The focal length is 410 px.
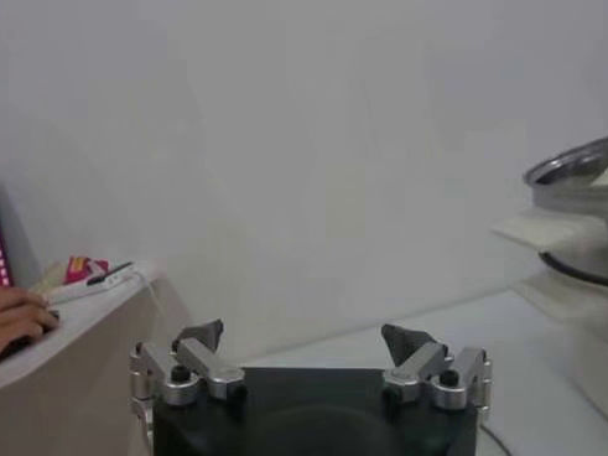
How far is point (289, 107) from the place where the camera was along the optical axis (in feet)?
2.043

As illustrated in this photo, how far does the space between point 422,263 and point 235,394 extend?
1.823 ft

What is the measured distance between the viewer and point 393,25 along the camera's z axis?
1.948 ft

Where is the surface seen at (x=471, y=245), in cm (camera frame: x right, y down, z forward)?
(26.4, 2.8, 65.5)

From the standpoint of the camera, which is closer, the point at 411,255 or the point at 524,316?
the point at 524,316

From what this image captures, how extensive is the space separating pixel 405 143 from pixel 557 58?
0.241m

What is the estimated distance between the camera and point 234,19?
60.0 cm

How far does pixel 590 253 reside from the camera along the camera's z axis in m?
0.304

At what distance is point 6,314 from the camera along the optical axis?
1.243ft

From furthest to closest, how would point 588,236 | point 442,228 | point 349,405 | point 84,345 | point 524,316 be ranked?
point 84,345 → point 442,228 → point 524,316 → point 588,236 → point 349,405

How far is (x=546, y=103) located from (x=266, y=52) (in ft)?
1.376

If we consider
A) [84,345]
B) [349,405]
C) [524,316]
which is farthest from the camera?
[84,345]

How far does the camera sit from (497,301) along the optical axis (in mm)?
633

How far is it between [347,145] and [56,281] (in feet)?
1.633

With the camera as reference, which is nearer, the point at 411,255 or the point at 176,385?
the point at 176,385

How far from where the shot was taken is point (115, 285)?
0.578 meters

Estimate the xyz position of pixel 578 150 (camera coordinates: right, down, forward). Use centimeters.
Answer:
(27.9, -7.8, 42.1)

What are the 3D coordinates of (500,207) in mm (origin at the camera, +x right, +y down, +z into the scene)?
(304, -32, 641)

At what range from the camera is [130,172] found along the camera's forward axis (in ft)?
2.143

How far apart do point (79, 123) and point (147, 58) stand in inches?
6.07

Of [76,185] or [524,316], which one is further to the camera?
[76,185]

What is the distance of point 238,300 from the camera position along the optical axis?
688mm

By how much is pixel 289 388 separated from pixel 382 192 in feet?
1.693
